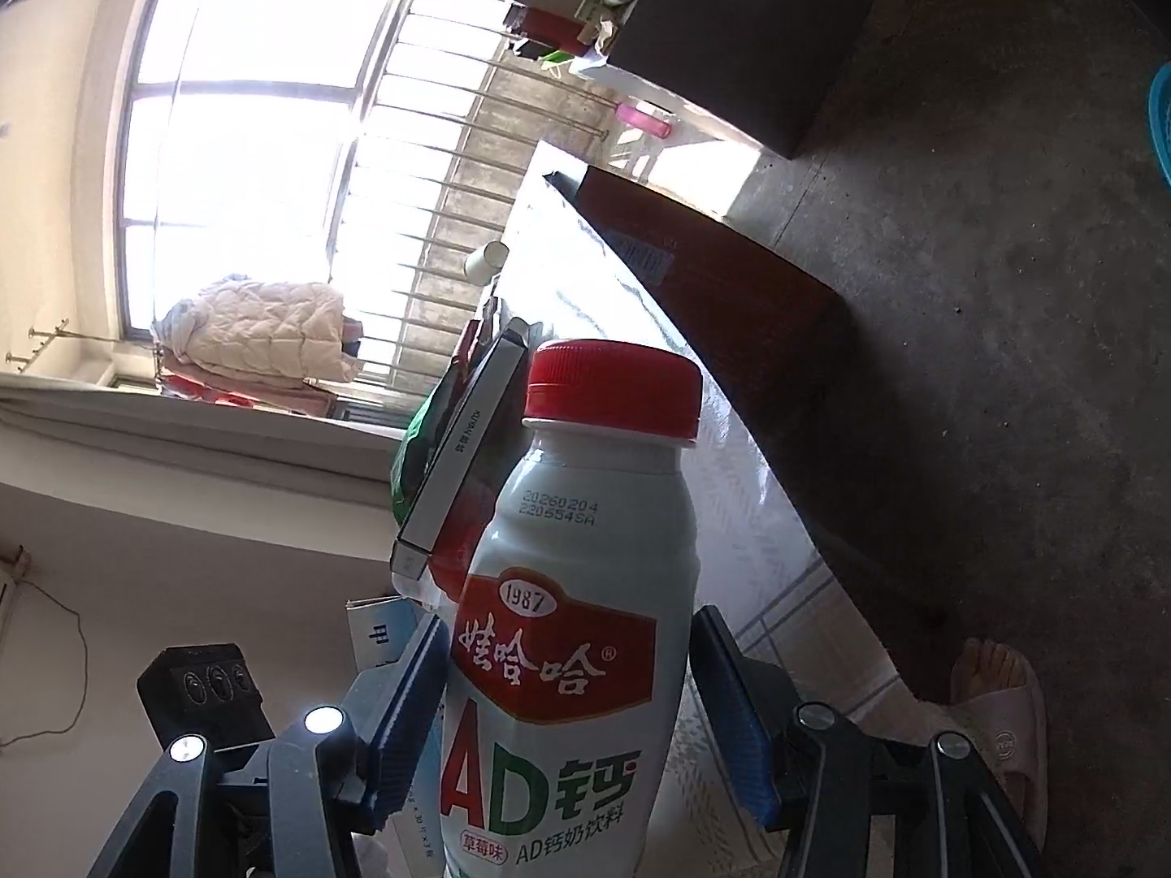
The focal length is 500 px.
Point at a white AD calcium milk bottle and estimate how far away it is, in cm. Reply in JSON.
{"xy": [569, 653], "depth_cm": 9.2}
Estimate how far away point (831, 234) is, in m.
0.644
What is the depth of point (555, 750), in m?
0.090
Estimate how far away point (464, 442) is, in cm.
33.5
